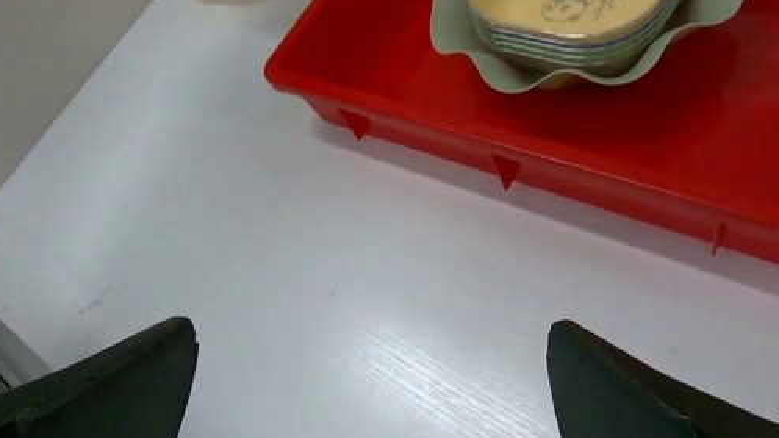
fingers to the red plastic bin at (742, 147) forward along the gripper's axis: 23 centimetres
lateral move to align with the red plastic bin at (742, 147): right: 23 centimetres
